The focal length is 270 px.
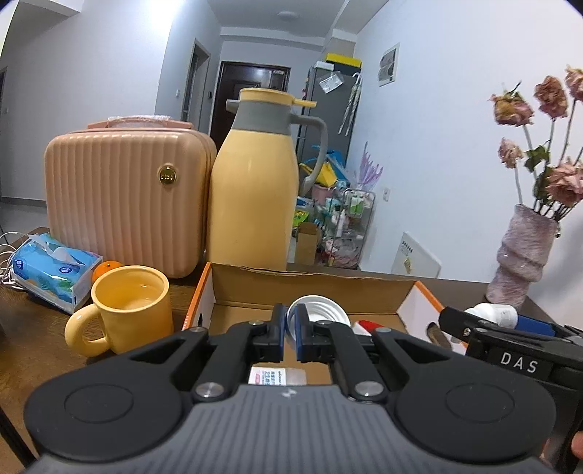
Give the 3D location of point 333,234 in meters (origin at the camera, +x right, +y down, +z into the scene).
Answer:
(0.339, -0.067, 2.115)

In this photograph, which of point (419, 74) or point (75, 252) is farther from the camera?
point (419, 74)

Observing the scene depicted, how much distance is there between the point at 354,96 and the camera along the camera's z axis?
255.6 cm

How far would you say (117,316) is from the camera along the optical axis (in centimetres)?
22.6

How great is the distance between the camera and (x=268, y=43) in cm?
360.6

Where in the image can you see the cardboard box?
[309, 291]

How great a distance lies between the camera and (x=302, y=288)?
0.390m

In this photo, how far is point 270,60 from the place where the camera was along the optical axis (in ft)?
12.324

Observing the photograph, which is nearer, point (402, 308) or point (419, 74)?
point (402, 308)

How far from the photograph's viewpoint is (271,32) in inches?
133.28

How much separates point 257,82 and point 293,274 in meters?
4.494

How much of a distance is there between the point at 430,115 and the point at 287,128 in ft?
4.236

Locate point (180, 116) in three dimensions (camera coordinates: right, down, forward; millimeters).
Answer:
(-1340, -1537, 2864)

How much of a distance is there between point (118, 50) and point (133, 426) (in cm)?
308.7

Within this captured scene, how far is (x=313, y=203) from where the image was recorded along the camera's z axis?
9.179 ft

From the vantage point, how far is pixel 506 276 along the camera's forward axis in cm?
47.5

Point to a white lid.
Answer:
(320, 313)

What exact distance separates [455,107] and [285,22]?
3.368m

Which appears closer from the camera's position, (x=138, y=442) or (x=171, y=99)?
(x=138, y=442)
